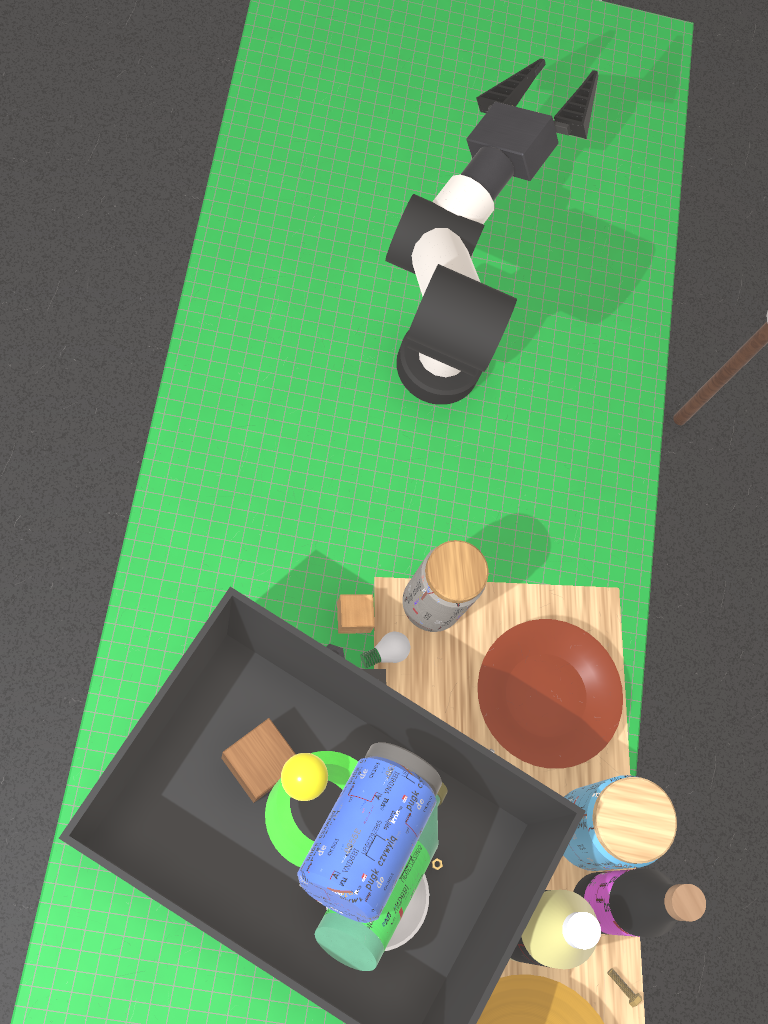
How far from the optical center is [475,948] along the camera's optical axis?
112.4 centimetres

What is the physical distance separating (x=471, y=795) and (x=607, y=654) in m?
0.211

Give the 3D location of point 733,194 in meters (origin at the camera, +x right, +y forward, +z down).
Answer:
(0.787, 2.672, -0.715)

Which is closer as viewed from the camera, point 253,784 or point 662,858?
point 253,784

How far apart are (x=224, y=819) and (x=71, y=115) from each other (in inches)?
70.51

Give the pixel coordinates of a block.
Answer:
[258, 759]

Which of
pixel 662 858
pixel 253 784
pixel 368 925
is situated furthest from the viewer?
pixel 662 858

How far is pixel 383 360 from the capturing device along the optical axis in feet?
4.485

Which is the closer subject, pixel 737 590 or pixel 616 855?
pixel 616 855

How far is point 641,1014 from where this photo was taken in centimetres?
118.5

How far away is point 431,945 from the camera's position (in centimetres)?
117.2

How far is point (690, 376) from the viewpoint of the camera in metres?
2.508

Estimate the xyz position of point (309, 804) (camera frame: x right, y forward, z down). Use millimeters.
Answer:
(-75, 1196, 295)

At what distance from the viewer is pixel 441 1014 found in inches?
43.26

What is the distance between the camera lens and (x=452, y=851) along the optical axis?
3.948 feet

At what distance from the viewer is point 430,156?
1464mm

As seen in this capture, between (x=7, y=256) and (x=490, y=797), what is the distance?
1637 mm

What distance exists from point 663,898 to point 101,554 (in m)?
1.429
